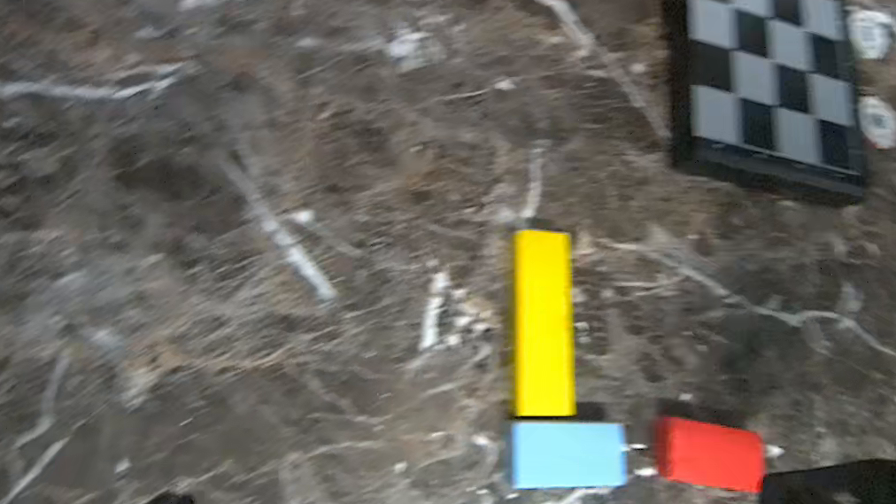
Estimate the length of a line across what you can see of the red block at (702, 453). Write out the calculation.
Real span: about 6.4 cm
Edges: (654, 445), (764, 465)
Apparent span = sqrt((764 - 654)^2 + (465 - 445)^2) = 112 px
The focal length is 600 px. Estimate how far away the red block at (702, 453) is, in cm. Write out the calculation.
Distance from the camera = focal length * real span / apparent span = 600 * 6.4 / 112 = 34.3 cm
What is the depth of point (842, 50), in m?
0.423
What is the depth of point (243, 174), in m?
0.298
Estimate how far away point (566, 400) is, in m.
0.302
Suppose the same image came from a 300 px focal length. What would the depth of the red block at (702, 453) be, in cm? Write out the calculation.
Distance from the camera = focal length * real span / apparent span = 300 * 6.4 / 112 = 17.1 cm
